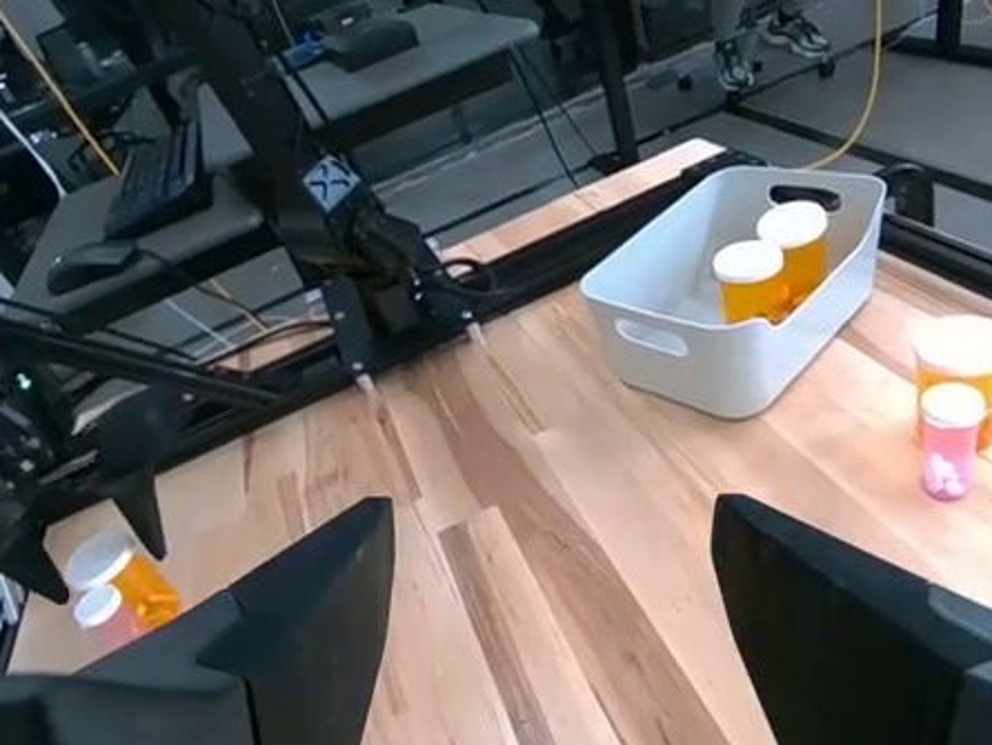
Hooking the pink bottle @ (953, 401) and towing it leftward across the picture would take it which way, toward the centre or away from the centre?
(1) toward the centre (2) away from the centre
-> 1
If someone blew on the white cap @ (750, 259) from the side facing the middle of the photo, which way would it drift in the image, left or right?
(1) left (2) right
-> 2
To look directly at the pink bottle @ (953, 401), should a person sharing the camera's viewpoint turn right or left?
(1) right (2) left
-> 1
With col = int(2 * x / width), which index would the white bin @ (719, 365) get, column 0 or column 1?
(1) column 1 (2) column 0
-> 1
